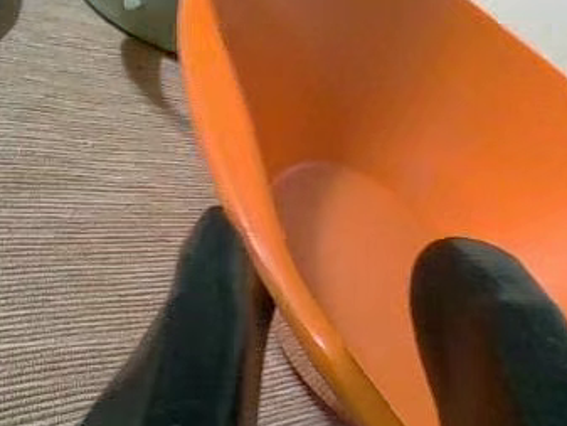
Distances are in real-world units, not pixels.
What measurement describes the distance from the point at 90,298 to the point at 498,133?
0.519 ft

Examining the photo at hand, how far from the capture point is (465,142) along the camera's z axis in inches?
9.50

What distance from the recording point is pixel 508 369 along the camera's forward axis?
6.9cm

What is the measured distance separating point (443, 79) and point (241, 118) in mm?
148

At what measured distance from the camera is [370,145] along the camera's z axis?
0.228 metres

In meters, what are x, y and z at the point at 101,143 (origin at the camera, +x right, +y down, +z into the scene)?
(-0.049, -0.019, 0.186)

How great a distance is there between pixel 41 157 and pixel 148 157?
0.031 m

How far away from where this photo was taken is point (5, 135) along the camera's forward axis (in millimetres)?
170

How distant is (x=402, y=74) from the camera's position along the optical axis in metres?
0.227

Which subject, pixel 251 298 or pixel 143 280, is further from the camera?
pixel 143 280

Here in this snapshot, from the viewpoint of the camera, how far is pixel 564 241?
238mm

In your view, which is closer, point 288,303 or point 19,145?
point 288,303

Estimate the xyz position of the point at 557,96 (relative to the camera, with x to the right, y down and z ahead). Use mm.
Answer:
(101, -43, 250)

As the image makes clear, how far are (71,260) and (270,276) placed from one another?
87 mm

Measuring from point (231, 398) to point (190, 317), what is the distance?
0.012 m

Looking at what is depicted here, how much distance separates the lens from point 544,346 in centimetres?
7.1

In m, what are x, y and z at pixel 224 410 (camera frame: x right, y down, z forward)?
(-0.005, 0.018, 0.063)

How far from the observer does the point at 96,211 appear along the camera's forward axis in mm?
170

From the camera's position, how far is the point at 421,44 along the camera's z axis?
22.7 centimetres
